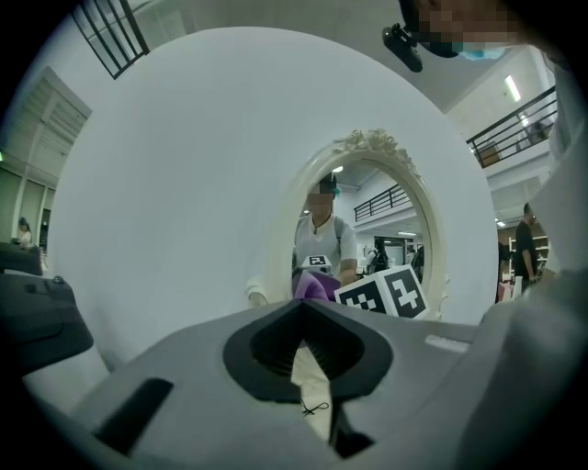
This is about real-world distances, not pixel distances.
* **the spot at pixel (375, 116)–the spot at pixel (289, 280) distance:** 606 millimetres
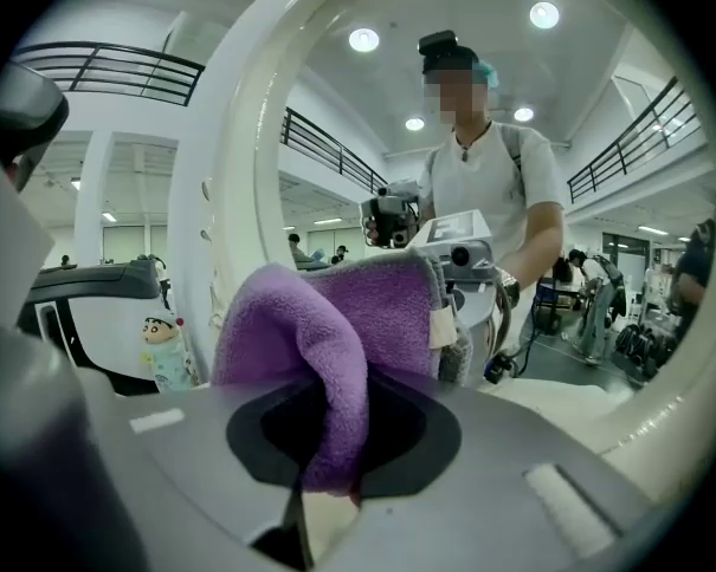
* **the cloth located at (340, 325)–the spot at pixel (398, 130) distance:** 5991 millimetres
